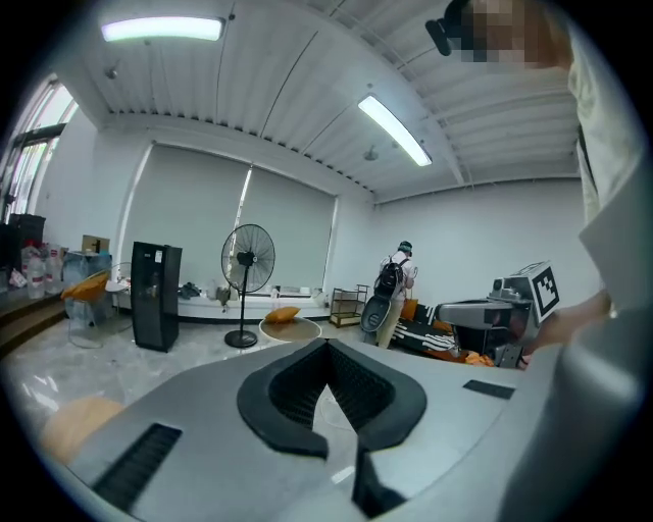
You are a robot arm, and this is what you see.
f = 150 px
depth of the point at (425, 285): 268.1 cm
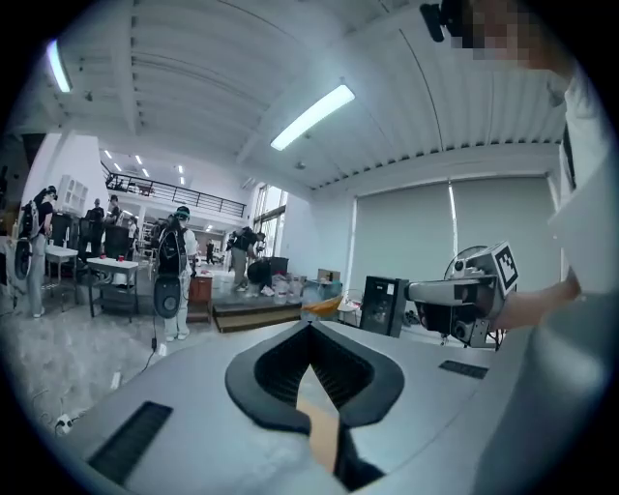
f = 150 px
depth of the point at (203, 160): 206.2 cm
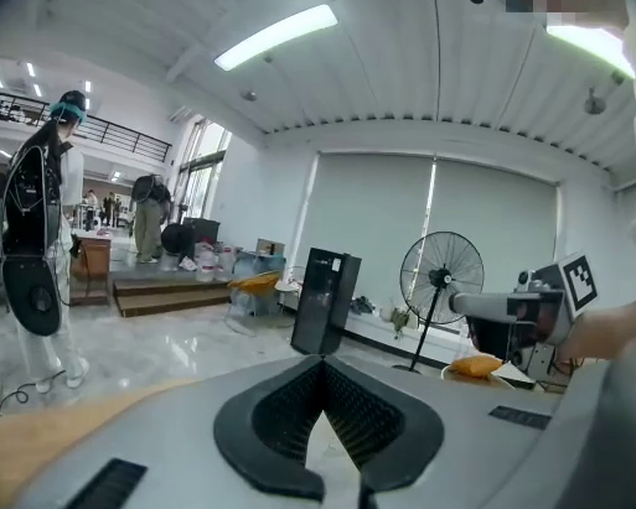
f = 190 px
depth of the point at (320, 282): 176.8 cm
